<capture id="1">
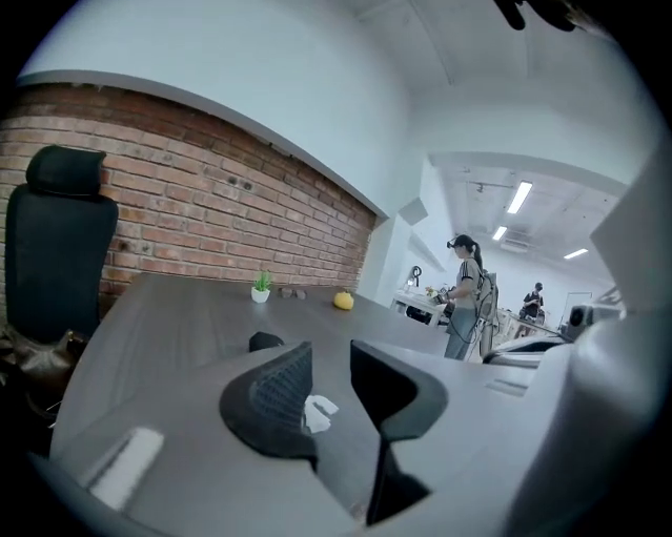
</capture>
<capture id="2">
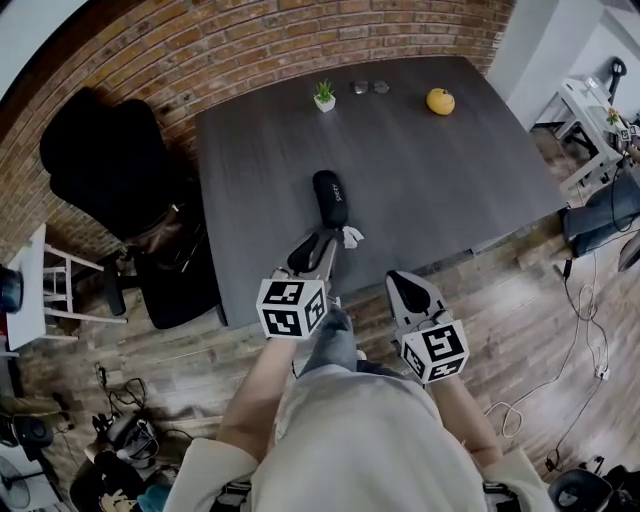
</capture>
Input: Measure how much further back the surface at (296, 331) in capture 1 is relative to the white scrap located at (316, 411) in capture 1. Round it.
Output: About 9 inches.
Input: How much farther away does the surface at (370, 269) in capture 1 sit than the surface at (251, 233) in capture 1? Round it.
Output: About 27 inches.
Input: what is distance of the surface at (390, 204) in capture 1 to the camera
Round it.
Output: About 48 inches.
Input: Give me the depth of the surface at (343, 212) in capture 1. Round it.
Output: About 42 inches.
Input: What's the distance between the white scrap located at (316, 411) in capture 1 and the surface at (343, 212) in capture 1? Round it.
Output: About 42 inches.
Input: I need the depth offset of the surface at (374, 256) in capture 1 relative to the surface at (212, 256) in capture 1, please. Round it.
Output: About 30 inches.
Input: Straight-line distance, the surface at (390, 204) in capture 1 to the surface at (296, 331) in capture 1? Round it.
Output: About 48 inches.
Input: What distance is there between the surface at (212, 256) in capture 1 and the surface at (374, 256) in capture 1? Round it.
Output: About 45 inches.
